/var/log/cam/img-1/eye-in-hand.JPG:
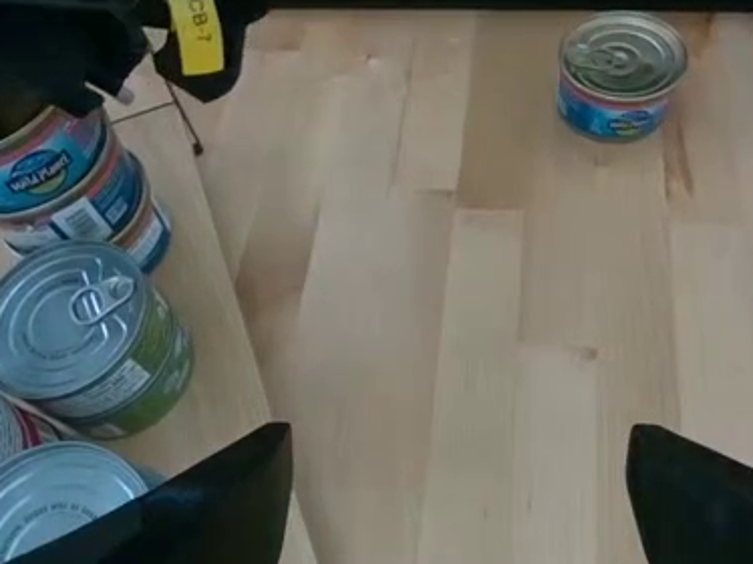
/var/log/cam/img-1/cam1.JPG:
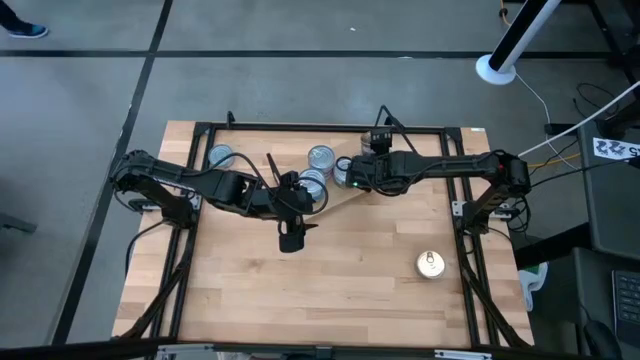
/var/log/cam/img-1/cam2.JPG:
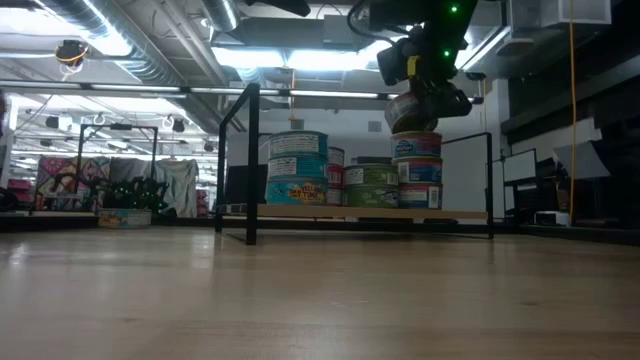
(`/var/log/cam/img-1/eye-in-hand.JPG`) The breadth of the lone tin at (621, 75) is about 0.075 metres.
